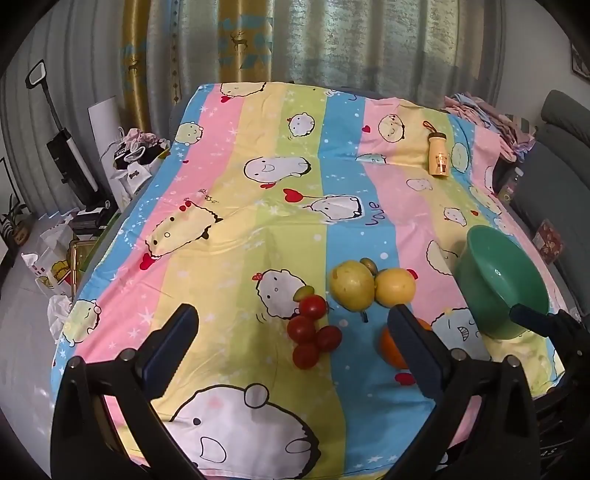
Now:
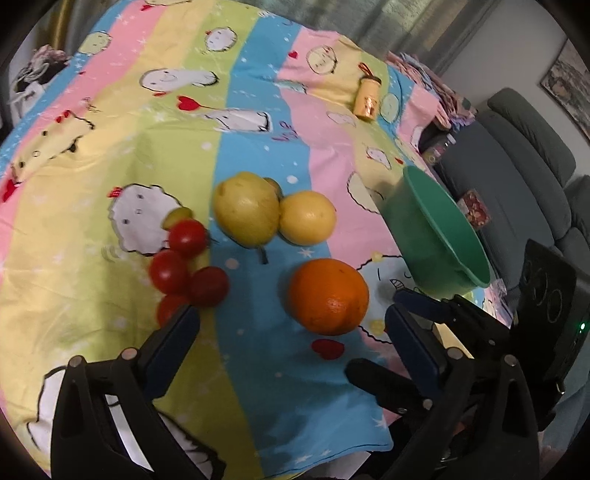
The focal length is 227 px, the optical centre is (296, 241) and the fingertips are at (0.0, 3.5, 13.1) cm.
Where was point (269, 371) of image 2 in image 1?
[364, 393]
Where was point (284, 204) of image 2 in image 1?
[377, 280]
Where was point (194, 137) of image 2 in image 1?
[307, 231]
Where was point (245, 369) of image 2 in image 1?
[348, 391]
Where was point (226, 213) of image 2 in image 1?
[339, 291]
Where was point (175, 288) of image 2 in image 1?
[306, 340]
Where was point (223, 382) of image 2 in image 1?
[333, 398]
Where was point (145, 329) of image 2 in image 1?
[283, 365]
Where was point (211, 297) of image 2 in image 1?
[330, 346]
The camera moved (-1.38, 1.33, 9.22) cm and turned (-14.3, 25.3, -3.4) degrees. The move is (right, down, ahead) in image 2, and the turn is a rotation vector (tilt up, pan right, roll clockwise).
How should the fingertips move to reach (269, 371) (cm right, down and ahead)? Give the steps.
Same point in image 1: (364, 393)
Lens distortion: too large to triangulate
Depth ≈ 14.4 cm
Right of the camera ≈ -1.9 cm
Down from the camera ≈ 9.4 cm
Offset = (right, down, depth) - fingertips = (-1.9, 9.4, 14.4) - (0.0, 3.5, 13.1) = (-1.9, 5.9, 1.3) cm
Between the fingers? no
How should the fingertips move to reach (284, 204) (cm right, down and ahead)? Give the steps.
Same point in image 1: (377, 280)
Lens distortion: too large to triangulate
Depth ≈ 20.4 cm
Right of the camera = (x - centre x) · depth / focal length = (284 - 296) · 20.4 / 227 = -1.1 cm
Down from the camera = (y - centre y) · depth / focal length = (204 - 241) · 20.4 / 227 = -3.3 cm
Offset = (right, down, depth) - fingertips = (-1.1, -3.3, 20.4) - (0.0, 3.5, 13.1) = (-1.1, -6.8, 7.3) cm
Between the fingers? no
